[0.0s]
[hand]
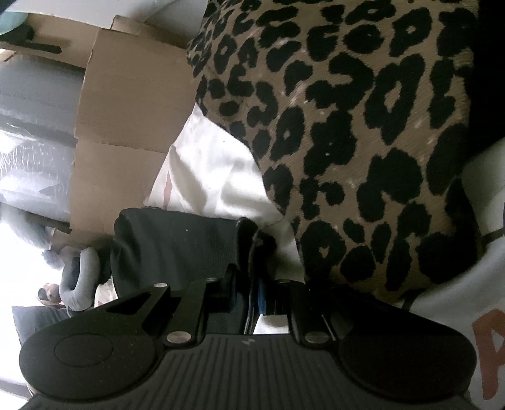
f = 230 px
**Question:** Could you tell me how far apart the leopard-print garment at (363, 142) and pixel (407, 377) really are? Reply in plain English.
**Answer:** They're about 0.079 meters apart.

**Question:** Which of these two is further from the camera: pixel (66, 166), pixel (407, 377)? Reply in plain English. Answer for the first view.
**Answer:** Pixel (66, 166), I'd say.

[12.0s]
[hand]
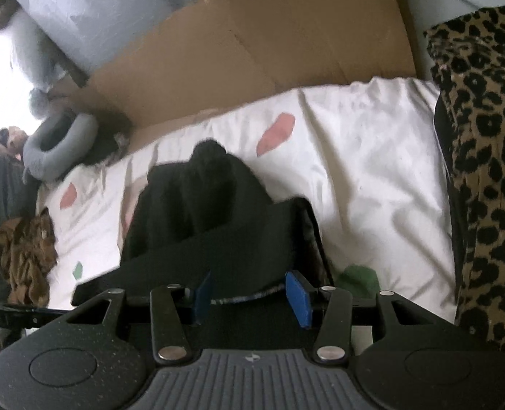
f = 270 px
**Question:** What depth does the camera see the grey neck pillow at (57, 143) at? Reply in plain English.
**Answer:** The camera is 0.669 meters from the grey neck pillow at (57, 143).

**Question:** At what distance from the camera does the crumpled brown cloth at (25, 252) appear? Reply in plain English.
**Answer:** The depth is 0.537 meters.

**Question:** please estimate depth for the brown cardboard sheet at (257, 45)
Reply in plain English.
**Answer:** About 0.345 meters.

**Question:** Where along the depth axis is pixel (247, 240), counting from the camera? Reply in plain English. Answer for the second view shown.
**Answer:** About 0.232 meters from the camera.

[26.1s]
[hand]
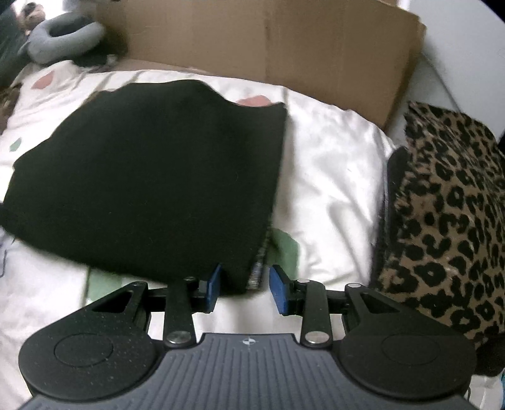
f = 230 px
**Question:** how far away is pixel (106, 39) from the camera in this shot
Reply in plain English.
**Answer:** That's 0.484 meters.

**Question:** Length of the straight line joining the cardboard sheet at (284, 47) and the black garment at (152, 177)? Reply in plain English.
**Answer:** Around 0.304 meters.

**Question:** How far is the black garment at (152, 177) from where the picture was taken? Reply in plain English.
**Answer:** The depth is 0.192 meters.

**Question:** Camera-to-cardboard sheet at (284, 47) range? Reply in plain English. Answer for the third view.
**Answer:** 0.313 meters, roughly.

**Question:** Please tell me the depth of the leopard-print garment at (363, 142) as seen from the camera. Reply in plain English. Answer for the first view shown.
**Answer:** Depth: 0.079 meters.

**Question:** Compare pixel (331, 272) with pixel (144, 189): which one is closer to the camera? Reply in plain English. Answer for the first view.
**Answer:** I'd say pixel (331, 272).

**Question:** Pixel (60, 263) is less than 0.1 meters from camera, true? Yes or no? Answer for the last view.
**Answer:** No.

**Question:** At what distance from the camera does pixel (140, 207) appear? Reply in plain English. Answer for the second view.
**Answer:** It's 0.358 meters away.

